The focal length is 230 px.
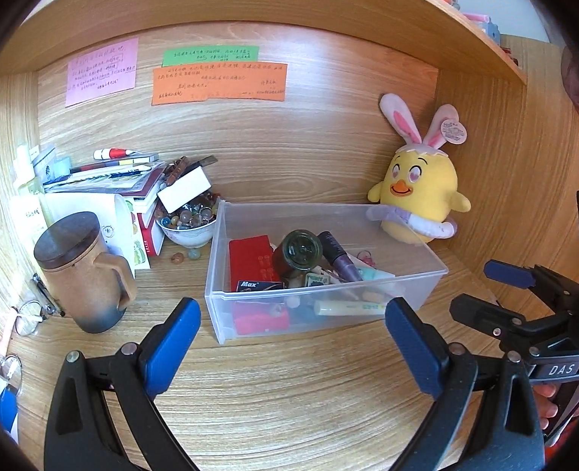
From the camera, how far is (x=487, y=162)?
0.895ft

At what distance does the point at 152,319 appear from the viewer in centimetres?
22.1

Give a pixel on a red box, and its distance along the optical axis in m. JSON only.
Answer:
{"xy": [250, 258], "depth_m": 0.275}

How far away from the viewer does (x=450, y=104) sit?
31.7 cm

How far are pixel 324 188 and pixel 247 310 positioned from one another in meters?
0.300

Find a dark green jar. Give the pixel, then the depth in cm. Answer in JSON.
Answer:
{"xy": [298, 251], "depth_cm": 21.8}

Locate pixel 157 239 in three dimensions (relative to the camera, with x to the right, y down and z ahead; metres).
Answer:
(-0.190, 0.006, 0.295)

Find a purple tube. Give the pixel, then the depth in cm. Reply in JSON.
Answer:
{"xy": [340, 260], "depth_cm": 28.1}

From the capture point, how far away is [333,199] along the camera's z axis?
443 millimetres

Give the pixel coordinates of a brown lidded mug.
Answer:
(81,271)

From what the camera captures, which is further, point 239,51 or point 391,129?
point 391,129

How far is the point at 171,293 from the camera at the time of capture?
0.257 m

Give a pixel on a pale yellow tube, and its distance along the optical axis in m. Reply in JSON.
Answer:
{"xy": [350, 308], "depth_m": 0.220}

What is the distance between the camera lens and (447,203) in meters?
0.306

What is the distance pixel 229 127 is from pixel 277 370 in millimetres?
333

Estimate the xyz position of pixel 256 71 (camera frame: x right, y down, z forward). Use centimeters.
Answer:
(-5.1, -24.5, 28.3)

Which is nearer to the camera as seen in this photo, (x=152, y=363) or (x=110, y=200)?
(x=152, y=363)

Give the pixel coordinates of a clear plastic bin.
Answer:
(406, 289)

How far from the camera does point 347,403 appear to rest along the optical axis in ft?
0.546

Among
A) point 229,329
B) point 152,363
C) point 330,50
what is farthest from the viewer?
point 330,50

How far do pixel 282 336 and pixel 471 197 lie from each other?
1.281 feet

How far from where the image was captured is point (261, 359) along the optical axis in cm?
20.2

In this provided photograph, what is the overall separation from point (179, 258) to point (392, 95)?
0.438 meters
